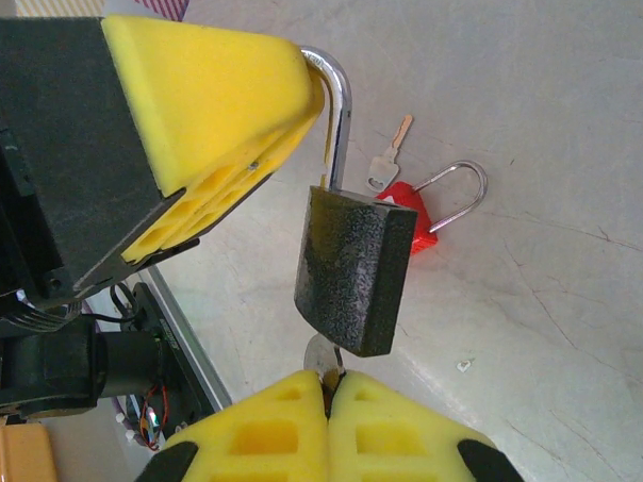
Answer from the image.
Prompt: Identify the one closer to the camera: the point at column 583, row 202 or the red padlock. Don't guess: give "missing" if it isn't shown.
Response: the point at column 583, row 202

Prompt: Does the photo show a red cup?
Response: no

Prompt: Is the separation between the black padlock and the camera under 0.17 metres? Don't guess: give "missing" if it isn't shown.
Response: yes

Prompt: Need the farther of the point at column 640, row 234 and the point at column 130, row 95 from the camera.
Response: the point at column 640, row 234

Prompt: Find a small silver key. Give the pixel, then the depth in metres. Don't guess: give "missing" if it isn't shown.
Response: column 386, row 165, 0.274 metres

